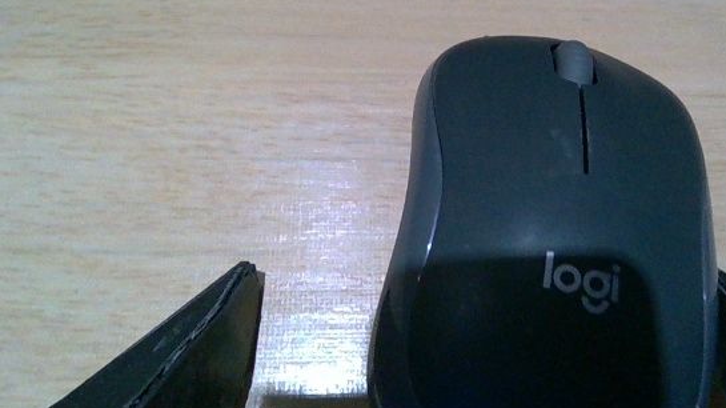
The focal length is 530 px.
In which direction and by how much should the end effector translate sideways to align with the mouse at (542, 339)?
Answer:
Right 1.0 cm
